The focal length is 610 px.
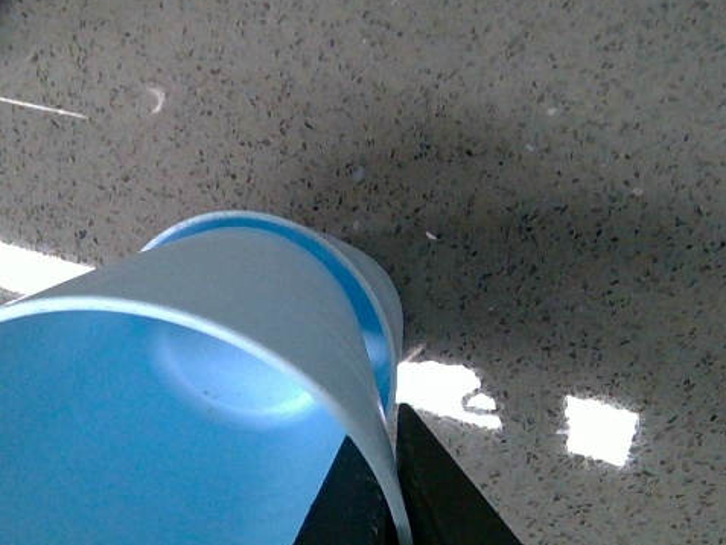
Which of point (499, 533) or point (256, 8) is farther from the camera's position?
point (256, 8)

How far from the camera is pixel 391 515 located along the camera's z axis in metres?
0.075

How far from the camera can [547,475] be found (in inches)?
8.42

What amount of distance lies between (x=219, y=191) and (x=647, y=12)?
156mm

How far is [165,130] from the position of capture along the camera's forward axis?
23.2 cm

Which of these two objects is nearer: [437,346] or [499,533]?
[499,533]

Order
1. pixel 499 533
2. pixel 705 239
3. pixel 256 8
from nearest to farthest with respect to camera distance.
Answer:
pixel 499 533
pixel 705 239
pixel 256 8

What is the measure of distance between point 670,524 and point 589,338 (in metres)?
0.068

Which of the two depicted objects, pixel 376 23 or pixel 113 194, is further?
pixel 113 194

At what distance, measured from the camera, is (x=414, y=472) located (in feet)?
0.264

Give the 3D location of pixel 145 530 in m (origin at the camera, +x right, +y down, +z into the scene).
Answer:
(-0.047, 0.056, 0.127)

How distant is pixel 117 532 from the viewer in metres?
0.122

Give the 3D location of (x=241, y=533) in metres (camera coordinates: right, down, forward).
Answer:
(-0.028, 0.061, 0.138)

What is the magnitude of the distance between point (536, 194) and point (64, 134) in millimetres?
186

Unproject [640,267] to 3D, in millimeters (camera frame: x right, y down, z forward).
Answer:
(89, -2, 203)

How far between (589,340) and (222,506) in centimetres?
13.1

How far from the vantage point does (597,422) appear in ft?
0.686

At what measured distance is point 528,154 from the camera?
8.13 inches

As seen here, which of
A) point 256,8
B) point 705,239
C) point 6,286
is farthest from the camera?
point 6,286

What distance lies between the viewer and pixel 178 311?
0.071 meters

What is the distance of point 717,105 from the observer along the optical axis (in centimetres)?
19.5

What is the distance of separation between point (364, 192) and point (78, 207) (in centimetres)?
12.1

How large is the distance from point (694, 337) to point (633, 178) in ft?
0.179
